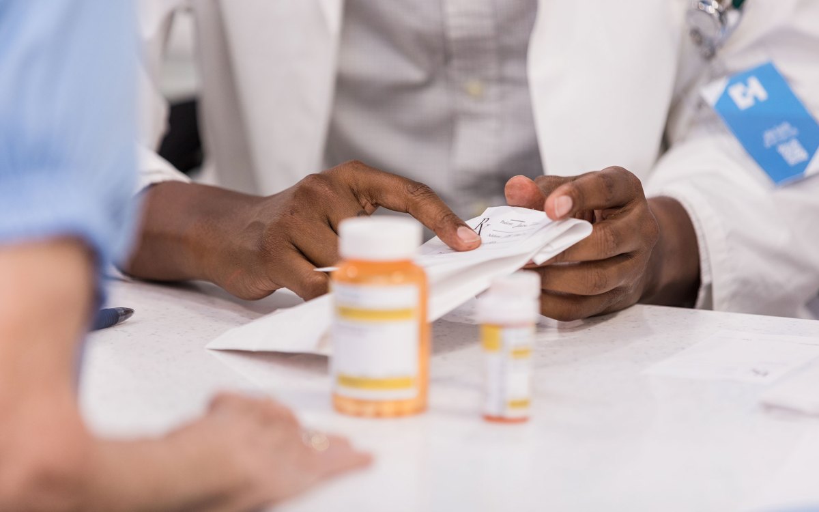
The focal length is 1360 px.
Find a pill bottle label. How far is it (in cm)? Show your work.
Location: (376, 341)
Opposite edges: (375, 286), (376, 400)
Span in pixels = √((376 - 375)² + (400 - 286)²) = 114 px
Physical span ≈ 5.7 cm
Depth = focal length × physical span / span in pixels = 1360 × 5.7 / 114 = 68.0 cm
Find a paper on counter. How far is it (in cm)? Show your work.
Location: (439, 269)
Opposite edges: (207, 347), (587, 222)
Span in pixels = √((587 - 207)² + (347 - 222)²) = 400 px
Physical span ≈ 24.3 cm
Depth = focal length × physical span / span in pixels = 1360 × 24.3 / 400 = 82.6 cm
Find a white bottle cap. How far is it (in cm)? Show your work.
Location: (379, 238)
Opposite edges: (340, 238), (421, 237)
Span in pixels = √((421 - 340)² + (238 - 237)²) = 81 px
Physical span ≈ 4.0 cm
Depth = focal length × physical span / span in pixels = 1360 × 4.0 / 81 = 67.2 cm
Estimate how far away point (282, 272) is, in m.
0.897
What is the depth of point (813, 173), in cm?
113.4
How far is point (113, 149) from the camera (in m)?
0.572
